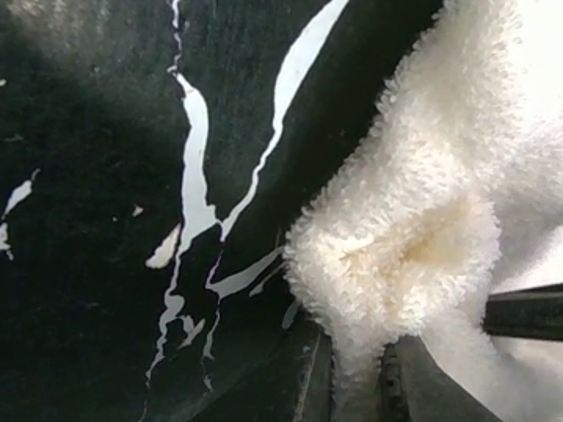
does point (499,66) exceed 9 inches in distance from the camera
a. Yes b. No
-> b
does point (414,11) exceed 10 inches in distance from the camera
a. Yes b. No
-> b
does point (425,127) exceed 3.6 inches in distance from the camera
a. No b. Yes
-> b
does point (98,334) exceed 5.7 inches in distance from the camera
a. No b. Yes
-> a
